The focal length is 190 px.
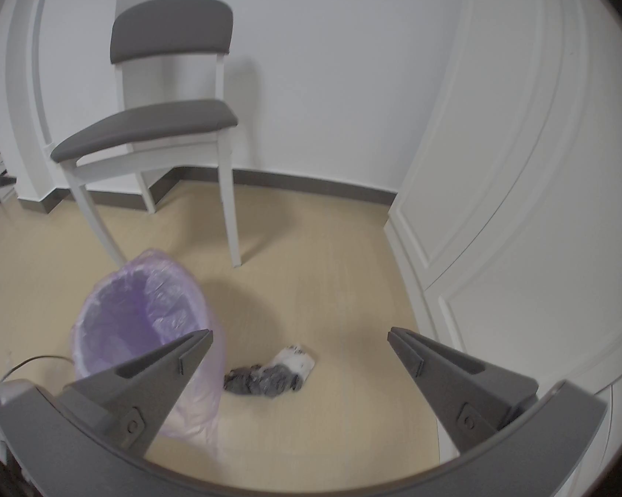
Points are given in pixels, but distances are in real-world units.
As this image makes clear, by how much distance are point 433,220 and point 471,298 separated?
0.837ft

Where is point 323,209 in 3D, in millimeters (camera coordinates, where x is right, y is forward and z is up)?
(60, 878, 180)

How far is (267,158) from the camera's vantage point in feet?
2.67

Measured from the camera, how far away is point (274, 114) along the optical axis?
0.67 m

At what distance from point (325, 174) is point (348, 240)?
0.35 m

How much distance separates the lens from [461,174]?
40.5cm

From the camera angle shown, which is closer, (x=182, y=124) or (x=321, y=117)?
(x=182, y=124)

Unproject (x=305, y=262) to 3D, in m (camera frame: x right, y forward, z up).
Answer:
(-0.020, 0.647, -0.048)

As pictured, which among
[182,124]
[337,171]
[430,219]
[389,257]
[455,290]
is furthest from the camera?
[337,171]

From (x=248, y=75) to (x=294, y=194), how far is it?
57.3cm

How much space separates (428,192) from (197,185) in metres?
1.02

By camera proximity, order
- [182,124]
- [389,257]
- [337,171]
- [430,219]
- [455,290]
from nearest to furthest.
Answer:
[182,124] < [455,290] < [430,219] < [389,257] < [337,171]

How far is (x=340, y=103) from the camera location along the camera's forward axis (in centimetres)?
64.8

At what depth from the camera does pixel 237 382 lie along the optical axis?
332 millimetres

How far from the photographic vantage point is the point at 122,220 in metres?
0.59

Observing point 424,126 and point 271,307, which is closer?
point 271,307

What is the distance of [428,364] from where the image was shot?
6.4 centimetres

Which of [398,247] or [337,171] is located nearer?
[398,247]

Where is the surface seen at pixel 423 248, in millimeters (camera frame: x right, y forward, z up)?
(356, 558, -2)

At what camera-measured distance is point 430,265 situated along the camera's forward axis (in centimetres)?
51.8

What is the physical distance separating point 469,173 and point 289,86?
69.0cm

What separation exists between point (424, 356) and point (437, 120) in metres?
0.70

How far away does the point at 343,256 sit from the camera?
697 millimetres
